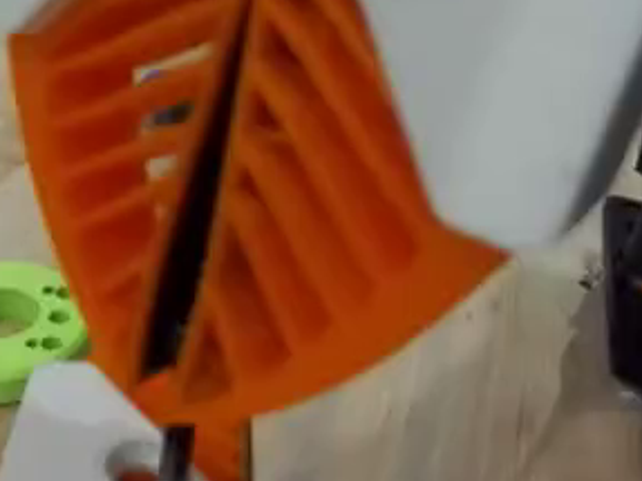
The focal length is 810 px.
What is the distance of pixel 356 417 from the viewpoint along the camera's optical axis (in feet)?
1.282

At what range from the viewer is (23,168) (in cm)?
53.0

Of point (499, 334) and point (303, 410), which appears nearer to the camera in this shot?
point (303, 410)

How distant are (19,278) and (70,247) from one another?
0.939ft

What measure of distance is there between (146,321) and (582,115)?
8.0 centimetres

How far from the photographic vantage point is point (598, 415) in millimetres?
421

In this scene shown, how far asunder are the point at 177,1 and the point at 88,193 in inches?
1.41

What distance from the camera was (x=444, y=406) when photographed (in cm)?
40.7

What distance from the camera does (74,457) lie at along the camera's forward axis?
127 mm

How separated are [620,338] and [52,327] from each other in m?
0.304

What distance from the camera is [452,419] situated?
40.1 centimetres

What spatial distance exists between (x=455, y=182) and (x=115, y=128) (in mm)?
65

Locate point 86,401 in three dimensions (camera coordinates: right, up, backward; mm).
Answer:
(-41, -28, -139)

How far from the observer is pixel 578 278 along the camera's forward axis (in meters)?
0.524

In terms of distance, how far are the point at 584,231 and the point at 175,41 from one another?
19.46 inches

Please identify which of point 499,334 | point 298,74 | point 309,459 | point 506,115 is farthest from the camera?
point 499,334

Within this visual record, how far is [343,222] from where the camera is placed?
0.363 ft

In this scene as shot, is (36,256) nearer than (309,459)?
No

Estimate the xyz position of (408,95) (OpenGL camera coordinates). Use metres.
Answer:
(0.010, 0.017, -0.097)

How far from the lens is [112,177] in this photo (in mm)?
137

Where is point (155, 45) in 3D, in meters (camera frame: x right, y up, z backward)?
(-0.026, 0.031, -0.128)

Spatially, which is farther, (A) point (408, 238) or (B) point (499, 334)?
(B) point (499, 334)

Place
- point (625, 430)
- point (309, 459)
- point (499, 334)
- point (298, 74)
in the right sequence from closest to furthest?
1. point (298, 74)
2. point (309, 459)
3. point (625, 430)
4. point (499, 334)
